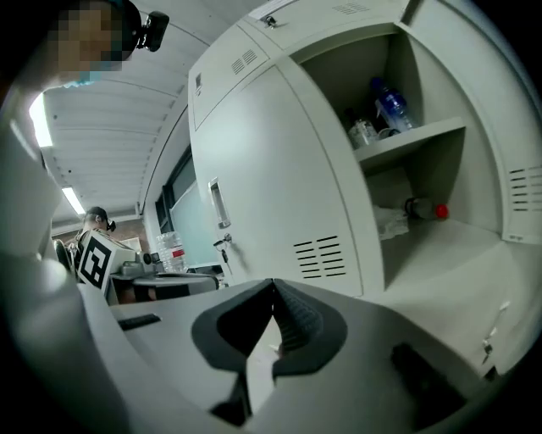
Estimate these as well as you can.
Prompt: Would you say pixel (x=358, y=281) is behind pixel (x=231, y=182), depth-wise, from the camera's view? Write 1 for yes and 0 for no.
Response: 0

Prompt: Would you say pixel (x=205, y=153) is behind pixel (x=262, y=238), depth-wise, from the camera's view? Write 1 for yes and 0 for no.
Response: 1

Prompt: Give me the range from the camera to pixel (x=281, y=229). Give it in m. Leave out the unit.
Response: 0.197

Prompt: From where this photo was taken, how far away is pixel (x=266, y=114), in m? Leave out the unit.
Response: 0.180

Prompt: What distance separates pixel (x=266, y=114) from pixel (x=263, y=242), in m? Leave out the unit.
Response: 0.218

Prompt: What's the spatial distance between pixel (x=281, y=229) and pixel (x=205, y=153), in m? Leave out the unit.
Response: 0.256

